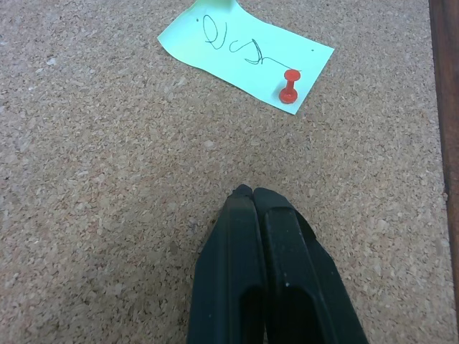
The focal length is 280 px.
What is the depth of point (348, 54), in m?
0.15
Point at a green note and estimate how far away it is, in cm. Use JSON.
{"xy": [244, 47], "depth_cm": 14.2}
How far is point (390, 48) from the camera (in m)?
0.15
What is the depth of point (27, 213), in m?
0.10
